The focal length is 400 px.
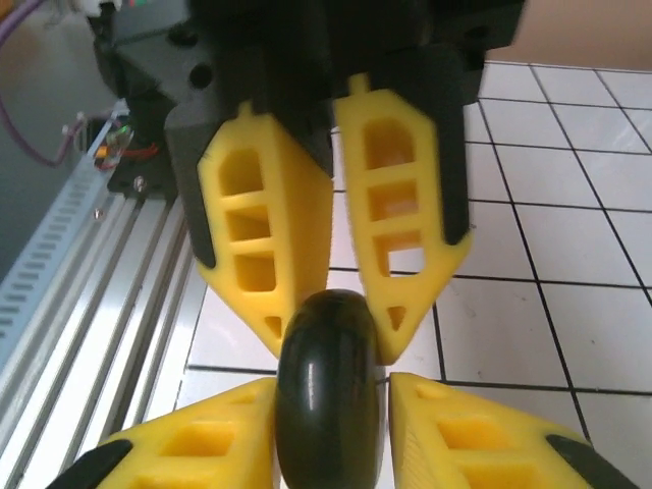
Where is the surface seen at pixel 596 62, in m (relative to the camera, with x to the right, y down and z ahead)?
(0.429, -0.294, 0.630)

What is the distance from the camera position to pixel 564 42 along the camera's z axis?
2.150 feet

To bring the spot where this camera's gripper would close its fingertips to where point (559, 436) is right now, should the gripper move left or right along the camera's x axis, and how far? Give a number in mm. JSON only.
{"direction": "right", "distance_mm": 34}

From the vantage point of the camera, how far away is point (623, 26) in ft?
2.097

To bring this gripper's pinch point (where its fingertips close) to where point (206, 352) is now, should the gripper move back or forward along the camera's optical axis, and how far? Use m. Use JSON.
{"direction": "forward", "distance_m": 0.221}

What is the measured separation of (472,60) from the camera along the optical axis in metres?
0.109

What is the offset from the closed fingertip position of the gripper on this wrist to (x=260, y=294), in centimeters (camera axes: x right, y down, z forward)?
(-1.8, -2.3, 0.5)

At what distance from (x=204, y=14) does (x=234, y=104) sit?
2.2 centimetres

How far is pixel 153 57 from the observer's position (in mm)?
98

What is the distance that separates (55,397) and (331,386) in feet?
0.988

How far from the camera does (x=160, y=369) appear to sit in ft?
1.001

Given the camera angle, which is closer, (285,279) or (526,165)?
(285,279)

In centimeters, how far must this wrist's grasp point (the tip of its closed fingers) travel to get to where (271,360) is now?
23.1

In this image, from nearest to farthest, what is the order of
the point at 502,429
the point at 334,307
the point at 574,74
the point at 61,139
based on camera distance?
the point at 502,429 → the point at 334,307 → the point at 61,139 → the point at 574,74

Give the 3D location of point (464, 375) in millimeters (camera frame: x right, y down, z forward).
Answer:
(108, 99, 312)

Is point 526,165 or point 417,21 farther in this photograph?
point 526,165

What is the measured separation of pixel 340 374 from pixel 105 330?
306mm

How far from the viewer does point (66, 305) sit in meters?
0.333

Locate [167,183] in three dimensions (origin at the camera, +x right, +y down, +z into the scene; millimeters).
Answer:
(-162, -67, 412)

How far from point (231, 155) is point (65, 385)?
0.293m

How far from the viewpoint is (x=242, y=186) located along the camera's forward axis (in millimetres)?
97

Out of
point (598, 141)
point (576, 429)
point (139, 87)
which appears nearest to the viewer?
point (576, 429)

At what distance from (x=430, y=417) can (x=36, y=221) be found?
44.0 centimetres

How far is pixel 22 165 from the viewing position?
1.420 feet

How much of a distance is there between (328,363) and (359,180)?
0.039 meters

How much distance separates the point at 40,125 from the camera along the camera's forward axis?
47.8cm

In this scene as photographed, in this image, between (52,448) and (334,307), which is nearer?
(334,307)
